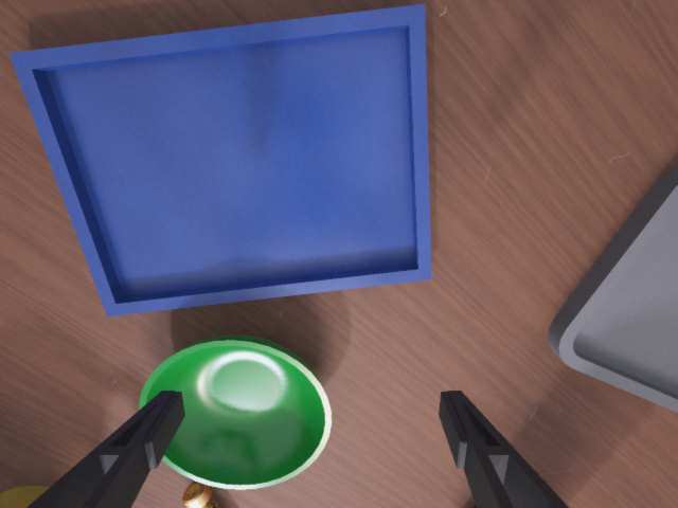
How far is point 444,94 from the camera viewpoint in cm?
16.5

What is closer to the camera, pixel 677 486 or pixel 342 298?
pixel 342 298

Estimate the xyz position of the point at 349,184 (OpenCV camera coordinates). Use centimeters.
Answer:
(0.5, -3.2, 17.4)

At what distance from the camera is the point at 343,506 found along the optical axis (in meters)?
0.252

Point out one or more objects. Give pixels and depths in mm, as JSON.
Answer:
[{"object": "tray", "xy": [242, 158], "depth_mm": 168}, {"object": "bowl", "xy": [243, 412], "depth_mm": 217}]

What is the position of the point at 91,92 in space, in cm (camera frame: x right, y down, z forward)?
(-10.3, -6.7, 15.7)

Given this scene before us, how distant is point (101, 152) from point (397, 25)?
0.136 metres

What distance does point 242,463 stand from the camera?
0.696 ft

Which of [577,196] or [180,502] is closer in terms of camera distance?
[577,196]

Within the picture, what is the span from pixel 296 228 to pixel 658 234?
18.0cm

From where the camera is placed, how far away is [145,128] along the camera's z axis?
0.533ft

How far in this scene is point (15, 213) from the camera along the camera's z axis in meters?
0.176

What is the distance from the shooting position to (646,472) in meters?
0.251

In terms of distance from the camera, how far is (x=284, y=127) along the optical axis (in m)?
0.164

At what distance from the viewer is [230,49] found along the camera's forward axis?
0.500ft

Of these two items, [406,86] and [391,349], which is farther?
[391,349]

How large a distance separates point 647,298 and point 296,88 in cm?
21.0

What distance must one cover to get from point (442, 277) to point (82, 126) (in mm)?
180
